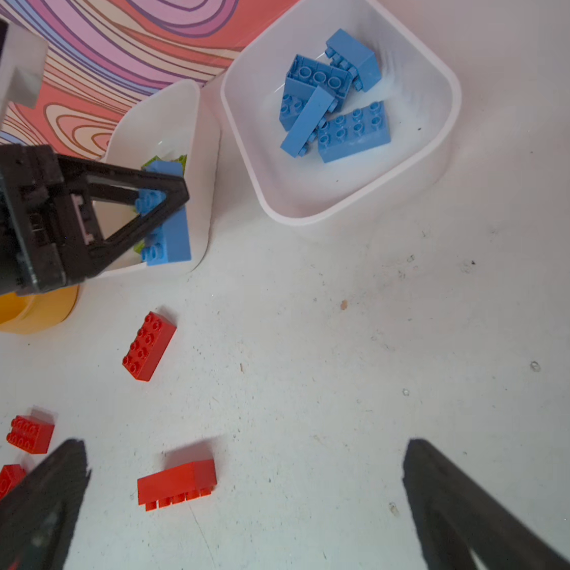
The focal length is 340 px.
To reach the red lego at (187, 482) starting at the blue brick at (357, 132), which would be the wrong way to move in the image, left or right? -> right
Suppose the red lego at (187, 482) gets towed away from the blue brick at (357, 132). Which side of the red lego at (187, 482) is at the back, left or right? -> right
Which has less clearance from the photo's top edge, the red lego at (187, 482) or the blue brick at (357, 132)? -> the blue brick
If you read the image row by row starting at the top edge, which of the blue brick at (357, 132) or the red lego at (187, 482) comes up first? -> the blue brick
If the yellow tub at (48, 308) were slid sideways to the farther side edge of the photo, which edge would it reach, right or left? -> right
